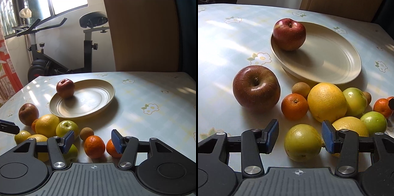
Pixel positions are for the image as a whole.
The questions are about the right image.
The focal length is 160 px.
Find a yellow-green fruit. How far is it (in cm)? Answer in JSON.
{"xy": [302, 142], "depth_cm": 17.0}
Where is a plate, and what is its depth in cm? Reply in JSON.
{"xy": [330, 60], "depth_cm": 34.2}
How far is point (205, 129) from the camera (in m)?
0.19
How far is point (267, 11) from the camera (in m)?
0.43
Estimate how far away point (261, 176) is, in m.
0.06
